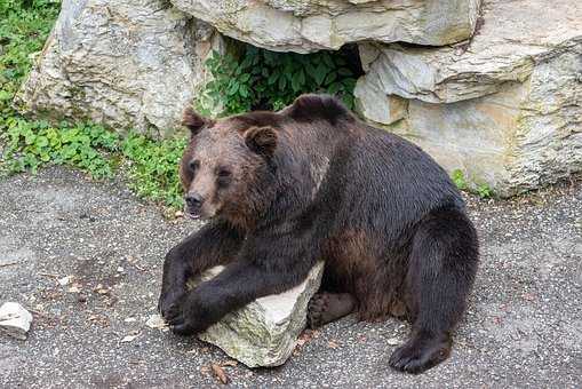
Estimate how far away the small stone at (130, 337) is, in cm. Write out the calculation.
Edge pixels: (120, 341), (139, 334)
Physical size ≈ 11.8 cm
Apparent size = sqrt((139 - 120)^2 + (341 - 334)^2) = 20 px
Focal length ≈ 1990 px
Depth = focal length * physical size / apparent size = 1990 * 11.8 / 20 = 1174.1 cm
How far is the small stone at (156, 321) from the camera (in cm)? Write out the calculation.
Edge pixels: (145, 323), (167, 327)
Physical size ≈ 13.5 cm
Apparent size = sqrt((167 - 145)^2 + (327 - 323)^2) = 22 px
Depth = focal length * physical size / apparent size = 1990 * 13.5 / 22 = 1221.1 cm
